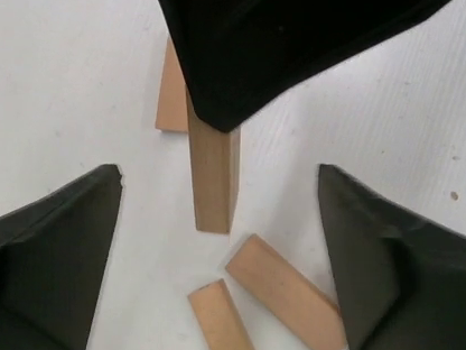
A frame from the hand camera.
[request] Would the gripper have to move left or right to meet the narrow wood block at pixel (303, 307)?
[a] right
[b] left
[reply] [a]
[request] Estimate how far from the lens the narrow wood block at pixel (303, 307) is.
[a] 126 cm
[b] 28 cm
[c] 59 cm
[reply] [b]
